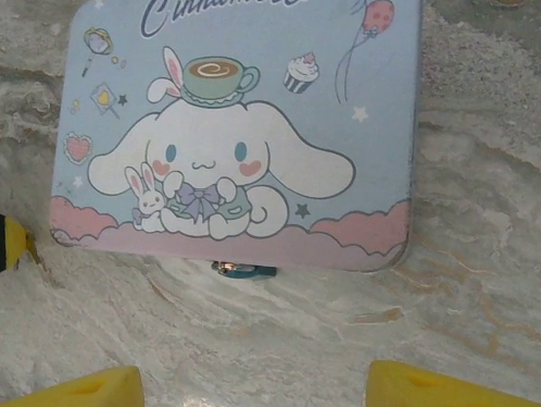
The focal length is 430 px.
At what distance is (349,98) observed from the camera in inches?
6.41

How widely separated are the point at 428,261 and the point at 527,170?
6.2 cm

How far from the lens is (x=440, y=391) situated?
0.246 ft

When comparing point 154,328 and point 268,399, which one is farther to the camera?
point 154,328

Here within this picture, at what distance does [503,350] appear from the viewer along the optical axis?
198 mm

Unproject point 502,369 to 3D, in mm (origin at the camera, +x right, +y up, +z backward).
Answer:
(107, -77, -197)

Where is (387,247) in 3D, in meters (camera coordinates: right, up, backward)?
(0.041, -0.016, -0.151)

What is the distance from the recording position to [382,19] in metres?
0.162

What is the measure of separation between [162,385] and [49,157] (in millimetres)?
193

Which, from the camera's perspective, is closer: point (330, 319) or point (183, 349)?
point (330, 319)

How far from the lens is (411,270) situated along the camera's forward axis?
0.712ft

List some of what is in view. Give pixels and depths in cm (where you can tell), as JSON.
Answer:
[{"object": "pale blue Cinnamoroll tin", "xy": [249, 125], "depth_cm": 17.7}, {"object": "padlock", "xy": [248, 271]}]

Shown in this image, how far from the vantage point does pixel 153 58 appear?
7.86 inches

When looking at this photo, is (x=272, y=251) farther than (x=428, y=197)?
No

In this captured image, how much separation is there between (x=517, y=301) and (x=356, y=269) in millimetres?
98

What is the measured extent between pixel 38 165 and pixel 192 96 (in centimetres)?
20.1

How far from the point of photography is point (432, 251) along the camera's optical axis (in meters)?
0.215

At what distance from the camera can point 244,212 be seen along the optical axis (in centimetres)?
17.3
